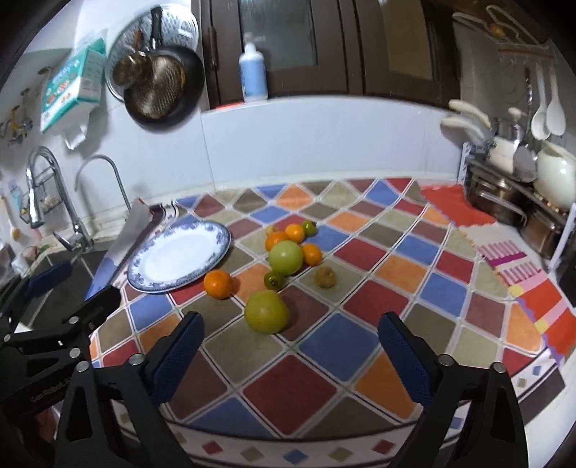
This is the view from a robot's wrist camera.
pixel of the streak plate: Not in view
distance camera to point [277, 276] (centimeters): 29.2
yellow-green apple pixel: [266, 311]
